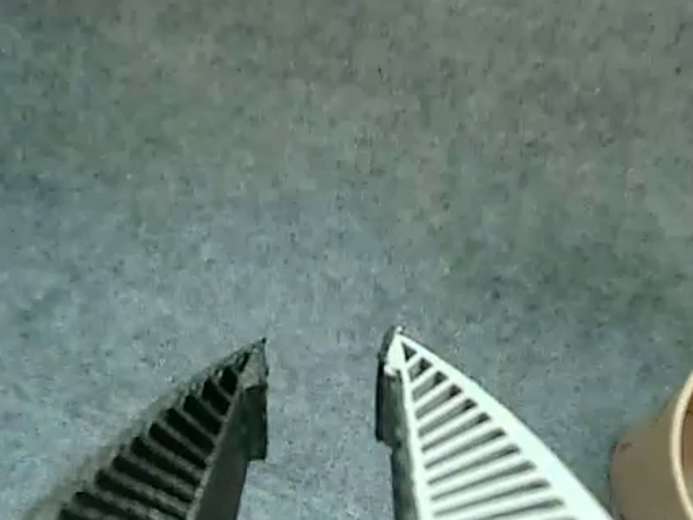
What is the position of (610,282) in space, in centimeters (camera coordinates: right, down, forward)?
(10.8, 0.9, 30.9)

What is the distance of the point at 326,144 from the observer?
329mm

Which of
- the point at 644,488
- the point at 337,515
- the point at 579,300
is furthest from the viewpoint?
the point at 579,300

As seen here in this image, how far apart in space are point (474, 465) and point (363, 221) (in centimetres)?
22.5

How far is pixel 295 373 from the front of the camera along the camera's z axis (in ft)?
0.98

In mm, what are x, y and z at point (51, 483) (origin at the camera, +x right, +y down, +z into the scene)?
(-116, 87, 286)

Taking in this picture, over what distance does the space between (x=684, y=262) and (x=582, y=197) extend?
1.87 inches

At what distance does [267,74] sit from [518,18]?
0.393 ft

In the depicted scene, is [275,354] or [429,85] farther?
[429,85]

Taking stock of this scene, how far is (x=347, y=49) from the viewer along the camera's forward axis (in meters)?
0.34

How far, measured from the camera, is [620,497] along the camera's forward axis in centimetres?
27.6

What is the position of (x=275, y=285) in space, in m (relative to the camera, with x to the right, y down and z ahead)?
(-0.030, 0.011, 0.309)

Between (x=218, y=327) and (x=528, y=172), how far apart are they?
0.15 m

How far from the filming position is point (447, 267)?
31.1 cm

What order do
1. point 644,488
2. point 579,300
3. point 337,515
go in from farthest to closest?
point 579,300
point 337,515
point 644,488

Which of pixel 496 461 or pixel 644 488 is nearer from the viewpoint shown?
pixel 496 461

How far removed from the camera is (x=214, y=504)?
102mm

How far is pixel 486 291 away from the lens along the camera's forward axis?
30.8cm

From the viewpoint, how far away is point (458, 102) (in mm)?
335

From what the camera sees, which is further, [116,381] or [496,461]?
[116,381]

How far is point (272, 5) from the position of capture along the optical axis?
35.1 centimetres

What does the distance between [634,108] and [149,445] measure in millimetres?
293

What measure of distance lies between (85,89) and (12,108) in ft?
0.12
